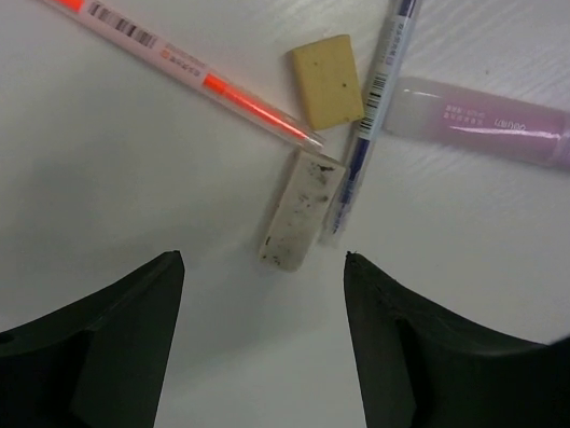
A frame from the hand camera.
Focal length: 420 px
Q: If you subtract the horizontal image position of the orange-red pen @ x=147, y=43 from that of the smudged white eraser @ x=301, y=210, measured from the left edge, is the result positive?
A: yes
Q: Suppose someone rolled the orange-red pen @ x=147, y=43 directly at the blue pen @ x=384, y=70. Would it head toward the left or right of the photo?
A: right
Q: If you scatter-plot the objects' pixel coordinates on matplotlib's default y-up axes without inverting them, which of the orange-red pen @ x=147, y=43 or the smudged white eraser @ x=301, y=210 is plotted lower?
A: the orange-red pen
